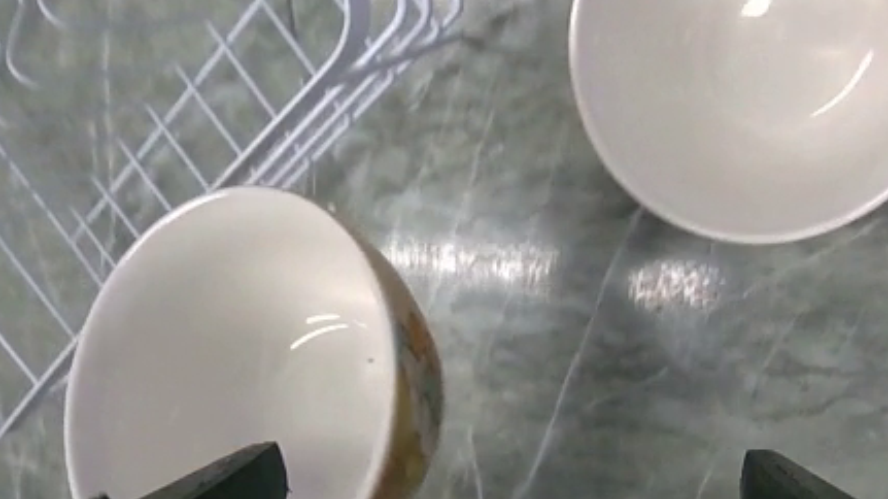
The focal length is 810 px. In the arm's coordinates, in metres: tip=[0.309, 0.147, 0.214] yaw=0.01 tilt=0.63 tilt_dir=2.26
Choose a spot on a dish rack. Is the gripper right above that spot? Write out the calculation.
Dish rack: at (97, 48)
Going straight down, the gripper lands at: (743, 229)
Offset right in the image ~ -0.335 m
Offset up in the image ~ 0.066 m
Image right, in the arm's axes = (cos(yaw), sin(yaw)) = (cos(0.01), sin(0.01)) = (1.000, 0.010)
Image up, in the arm's axes = (-sin(yaw), cos(yaw)) = (-0.010, 1.000)
Move = offset right * image right + offset up * image up = -0.335 * (1.000, 0.010) + 0.066 * (-0.010, 1.000) = (-0.336, 0.063) m
New position = tip + move = (0.309, 0.147) + (-0.336, 0.063) = (-0.027, 0.210) m
Distance to move = sqrt((-0.336)**2 + 0.063**2) = 0.342 m
Lined up (within 0.02 m)? 0.342 >= 0.02, so no
